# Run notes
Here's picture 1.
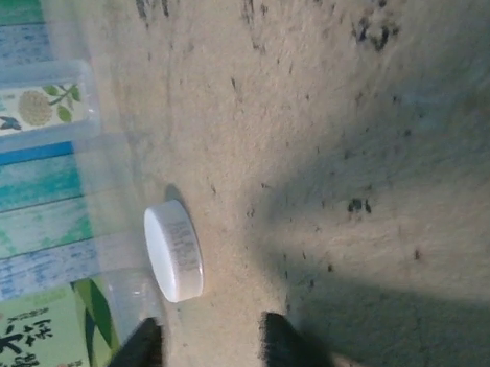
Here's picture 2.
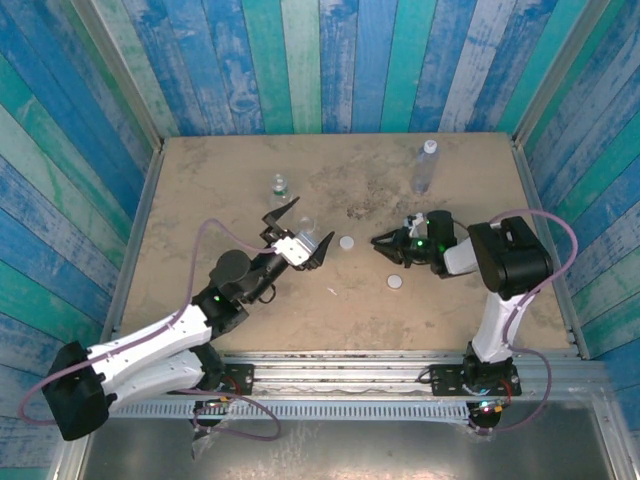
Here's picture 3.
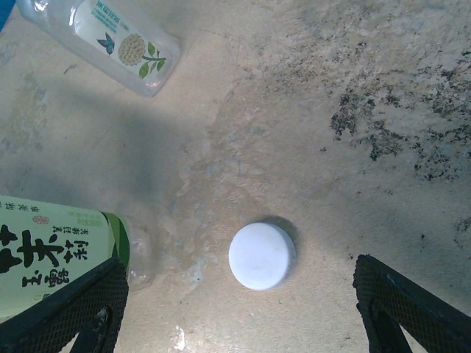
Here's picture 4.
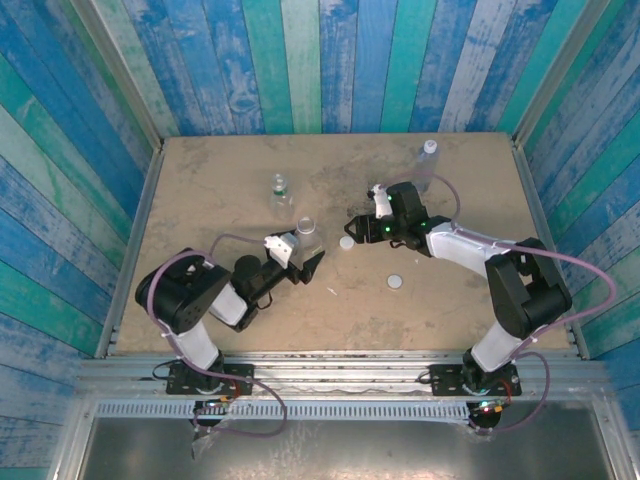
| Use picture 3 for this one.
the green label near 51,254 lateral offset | left 0.096 metres |
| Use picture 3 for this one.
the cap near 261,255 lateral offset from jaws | right 0.013 metres |
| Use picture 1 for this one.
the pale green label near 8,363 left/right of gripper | left |
